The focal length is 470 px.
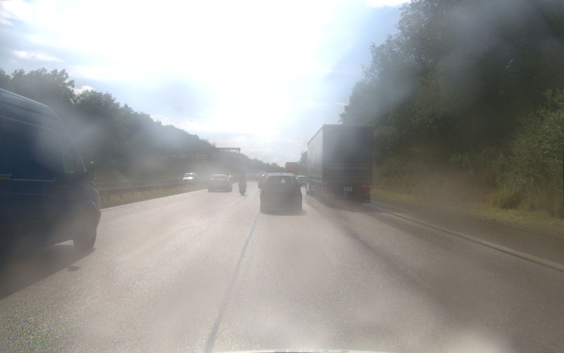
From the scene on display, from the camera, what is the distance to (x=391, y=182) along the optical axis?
156ft

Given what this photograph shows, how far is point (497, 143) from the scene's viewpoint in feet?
103

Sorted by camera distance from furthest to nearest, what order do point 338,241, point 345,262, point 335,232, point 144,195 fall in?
1. point 144,195
2. point 335,232
3. point 338,241
4. point 345,262

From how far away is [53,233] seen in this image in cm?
778

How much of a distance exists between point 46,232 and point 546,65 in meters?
29.5

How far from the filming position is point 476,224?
1571cm

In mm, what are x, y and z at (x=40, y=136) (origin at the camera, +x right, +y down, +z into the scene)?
(-3845, -544, 7407)

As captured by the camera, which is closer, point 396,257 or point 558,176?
point 396,257

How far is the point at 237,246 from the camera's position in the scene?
1038cm

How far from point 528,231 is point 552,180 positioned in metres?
7.53

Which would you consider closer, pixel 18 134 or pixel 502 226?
pixel 18 134

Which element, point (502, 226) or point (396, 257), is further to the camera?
point (502, 226)

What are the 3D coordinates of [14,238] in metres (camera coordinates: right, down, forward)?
(-3.77, 0.86, 6.56)

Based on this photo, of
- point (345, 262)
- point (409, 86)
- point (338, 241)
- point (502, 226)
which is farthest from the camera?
point (409, 86)

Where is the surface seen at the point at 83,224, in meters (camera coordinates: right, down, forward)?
(-3.83, 0.92, 8.95)

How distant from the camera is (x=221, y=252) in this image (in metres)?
9.42

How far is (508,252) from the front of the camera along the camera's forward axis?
968cm

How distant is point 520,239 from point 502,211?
32.7 ft

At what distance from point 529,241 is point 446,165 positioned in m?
27.6

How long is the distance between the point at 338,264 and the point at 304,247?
6.49 ft

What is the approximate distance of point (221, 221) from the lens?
15.4 metres

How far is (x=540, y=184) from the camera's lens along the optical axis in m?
20.4

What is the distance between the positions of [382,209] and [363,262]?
14.1 m
